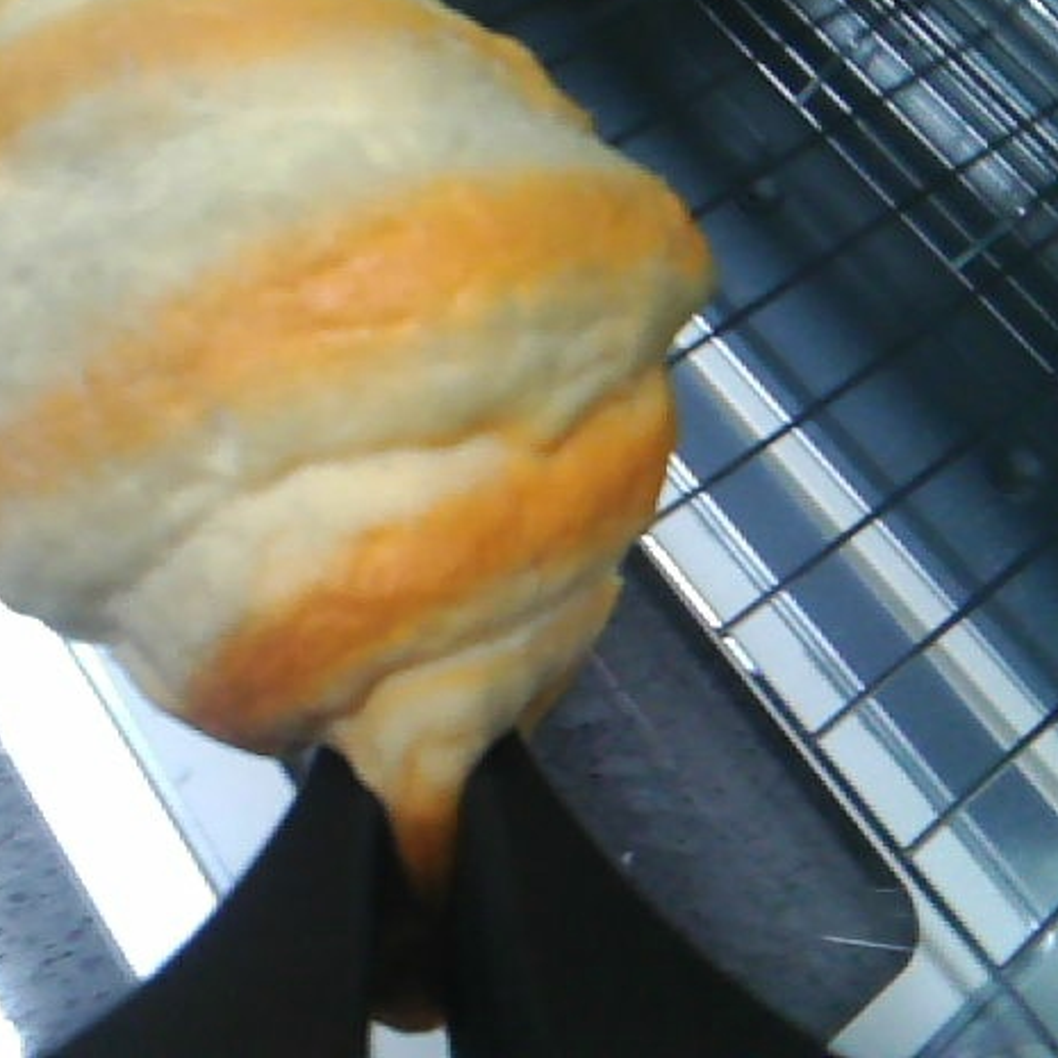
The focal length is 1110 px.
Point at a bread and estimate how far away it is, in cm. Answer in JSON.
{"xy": [308, 351], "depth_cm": 10.4}
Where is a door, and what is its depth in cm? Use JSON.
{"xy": [37, 717], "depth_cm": 21.4}
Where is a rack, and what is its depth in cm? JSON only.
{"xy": [922, 262], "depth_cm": 29.5}
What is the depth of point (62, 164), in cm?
11.5
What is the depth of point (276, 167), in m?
0.107
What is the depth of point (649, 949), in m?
0.072
